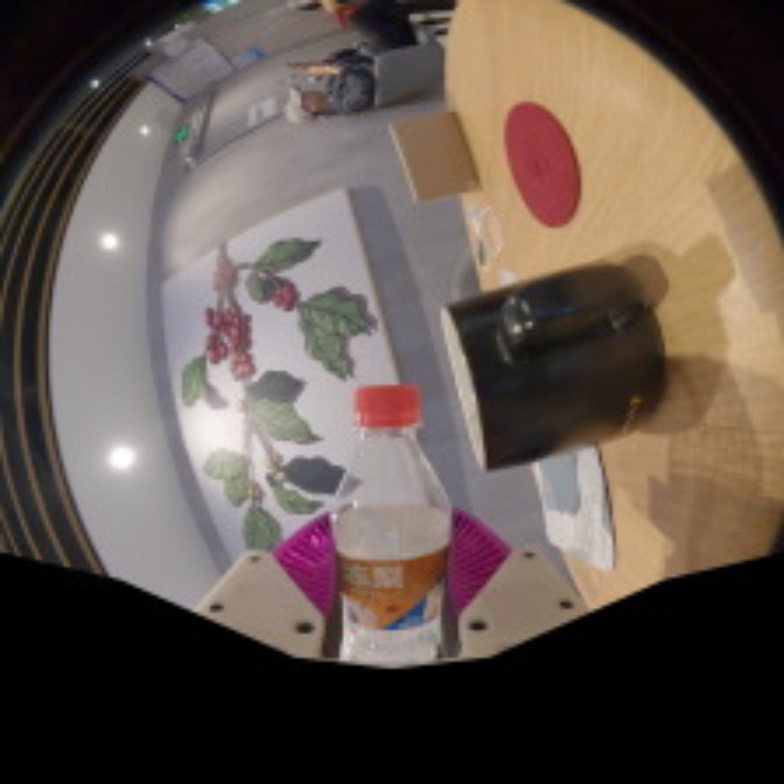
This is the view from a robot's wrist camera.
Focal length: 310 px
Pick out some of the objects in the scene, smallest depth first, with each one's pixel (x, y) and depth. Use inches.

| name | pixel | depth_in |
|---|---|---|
| black mug | [575, 358] | 3.6 |
| coffee plant painting | [274, 330] | 49.9 |

